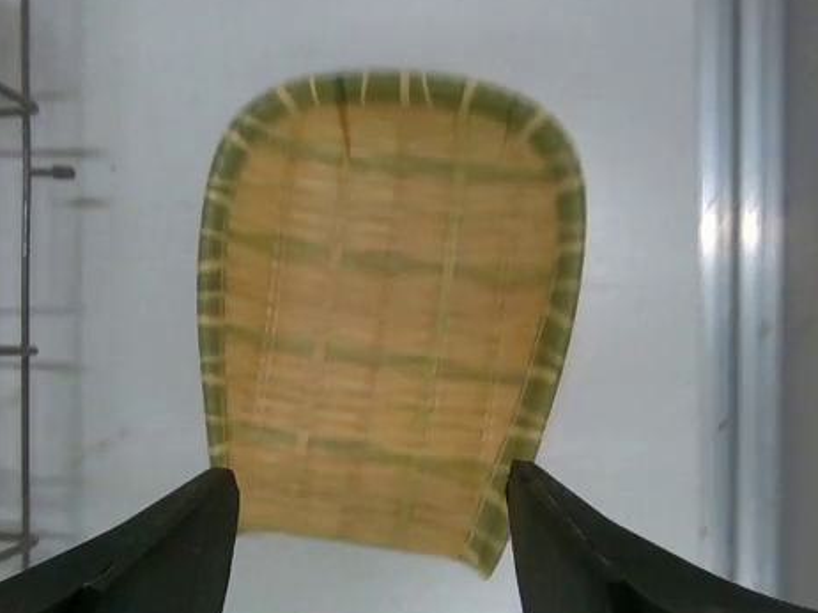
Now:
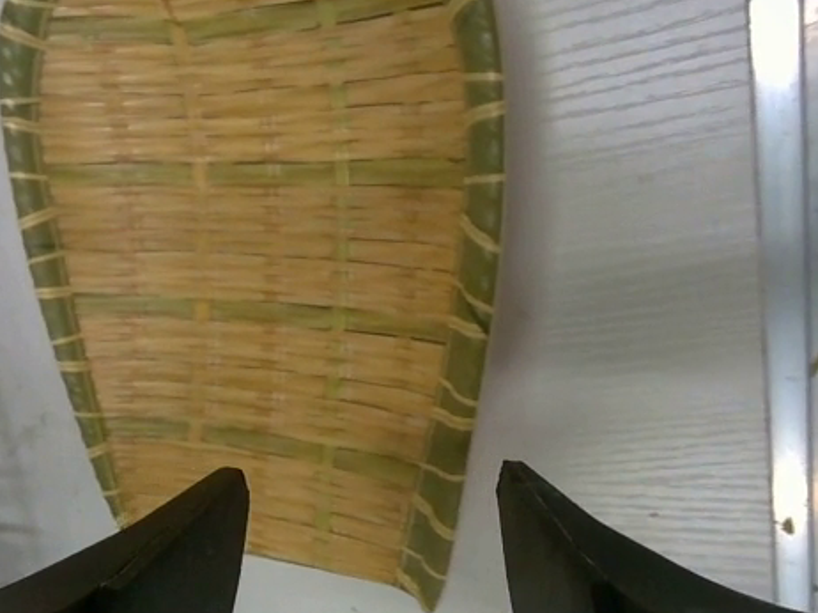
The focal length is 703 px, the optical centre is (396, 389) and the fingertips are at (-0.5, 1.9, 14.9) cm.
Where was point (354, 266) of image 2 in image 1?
[449, 332]
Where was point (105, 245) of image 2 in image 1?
[255, 294]
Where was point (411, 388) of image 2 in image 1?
[489, 415]
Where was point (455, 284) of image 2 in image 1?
[535, 345]
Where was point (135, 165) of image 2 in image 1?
[290, 242]
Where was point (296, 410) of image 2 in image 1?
[390, 429]
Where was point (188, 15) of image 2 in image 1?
[360, 153]
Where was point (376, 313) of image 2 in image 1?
[462, 364]
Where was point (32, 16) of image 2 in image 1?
[253, 131]
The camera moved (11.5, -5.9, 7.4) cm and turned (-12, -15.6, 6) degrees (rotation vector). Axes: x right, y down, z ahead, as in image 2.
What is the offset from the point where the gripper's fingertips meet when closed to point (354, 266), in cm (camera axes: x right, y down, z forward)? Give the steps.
Match in image 1: (449, 332)
Lens distortion: small
Without the rotation = (449, 332) rotated by (12, 15.6, -6) degrees = (642, 153)
Shift in x = 642 - 354 = 288 px
Pixels from centre = 642 - 396 = 246 px
Depth = (focal length * move right - pixels from centre * move ahead) / shift = (703 * 11.5 - 246 * 7.4) / 288 = (8084.5 - 1820.4) / 288 = 6264.1 / 288 = 21.8 cm
Right of the camera = (x - centre x) * depth / focal length = (354 - 396) * 21.8 / 703 = -1.3 cm
Down from the camera = (y - centre y) * depth / focal length = (266 - 389) * 21.8 / 703 = -3.8 cm
From the fingertips = (right, down, depth) - fingertips = (-1.3, -3.8, 21.8) - (-0.5, 1.9, 14.9) = (-0.8, -5.7, 6.9) cm
Would the fingertips close on that exact spot? no
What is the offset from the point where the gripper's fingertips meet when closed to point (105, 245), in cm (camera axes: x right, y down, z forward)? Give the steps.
Match in image 1: (255, 294)
Lens distortion: small
Without the rotation = (255, 294) rotated by (12, 15.6, -6) degrees = (429, 146)
Shift in x = 429 - 105 = 324 px
Pixels from centre = 429 - 396 = 33 px
Depth = (focal length * move right - pixels from centre * move ahead) / shift = (703 * 11.5 - 33 * 7.4) / 324 = (8084.5 - 244.2) / 324 = 7840.3 / 324 = 24.2 cm
Right of the camera = (x - centre x) * depth / focal length = (105 - 396) * 24.2 / 703 = -10.0 cm
Down from the camera = (y - centre y) * depth / focal length = (245 - 389) * 24.2 / 703 = -5.0 cm
From the fingertips = (right, down, depth) - fingertips = (-10.0, -5.0, 24.2) - (-0.5, 1.9, 14.9) = (-9.5, -6.9, 9.3) cm
Would the fingertips close on that exact spot? no
